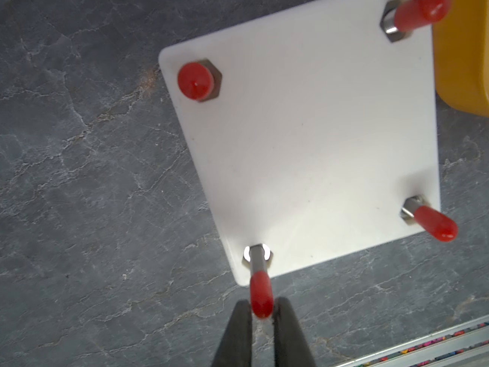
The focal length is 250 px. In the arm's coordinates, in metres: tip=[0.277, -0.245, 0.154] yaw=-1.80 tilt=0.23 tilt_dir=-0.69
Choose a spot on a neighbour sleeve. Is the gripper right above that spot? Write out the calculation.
Neighbour sleeve: pixel (194, 79)
Spot straight below the gripper: (252, 267)
Gap right in the picture ≈ -0.018 m
Gap up in the picture ≈ 0.079 m
Picture right, in the arm's axes = (cos(yaw), sin(yaw)) = (cos(-1.80), sin(-1.80)) = (-0.227, -0.974)
Picture up, in the arm's axes = (-sin(yaw), cos(yaw)) = (0.974, -0.227)
Move = gap right × picture right + gap up × picture up = -0.018 × (-0.227, -0.974) + 0.079 × (0.974, -0.227) = (0.081, 0.000) m
Goal = tip + move = (0.277, -0.245) + (0.081, 0.000) = (0.358, -0.245) m
Distance to move = √(0.081² + 0.000²) = 0.081 m
Lined up (within 0.02 m)? 0.081 ≥ 0.02, so no
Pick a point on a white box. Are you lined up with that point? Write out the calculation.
White box: pixel (316, 136)
Spot straight below the gripper: (252, 267)
Gap right in the picture ≈ 0.028 m
Gap up in the picture ≈ 0.058 m
Picture right, in the arm's axes = (cos(yaw), sin(yaw)) = (cos(-1.80), sin(-1.80)) = (-0.227, -0.974)
Picture up, in the arm's axes = (-sin(yaw), cos(yaw)) = (0.974, -0.227)
Move = gap right × picture right + gap up × picture up = 0.028 × (-0.227, -0.974) + 0.058 × (0.974, -0.227) = (0.050, -0.040) m
Goal = tip + move = (0.277, -0.245) + (0.050, -0.040) = (0.327, -0.285) m
Distance to move = √(0.050² + (-0.040)²) = 0.064 m
Lined up (within 0.02 m)? 0.064 ≥ 0.02, so no
